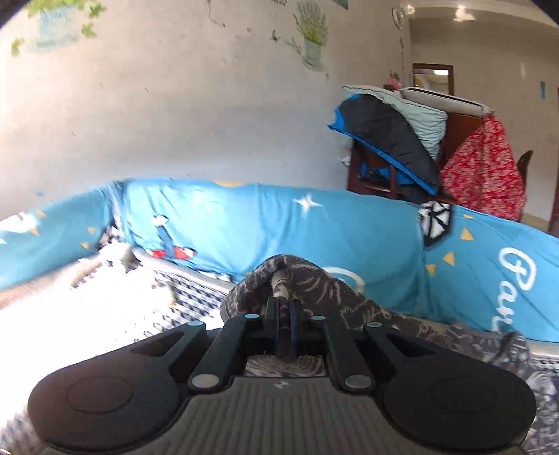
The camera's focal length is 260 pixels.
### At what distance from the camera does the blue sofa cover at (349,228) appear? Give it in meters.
0.38 m.

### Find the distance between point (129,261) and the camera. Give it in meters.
0.51 m.

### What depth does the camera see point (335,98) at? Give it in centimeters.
135 cm.

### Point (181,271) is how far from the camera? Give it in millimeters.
474 mm.

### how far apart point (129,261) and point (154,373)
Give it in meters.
0.54 m.

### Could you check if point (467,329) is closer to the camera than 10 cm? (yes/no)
No.

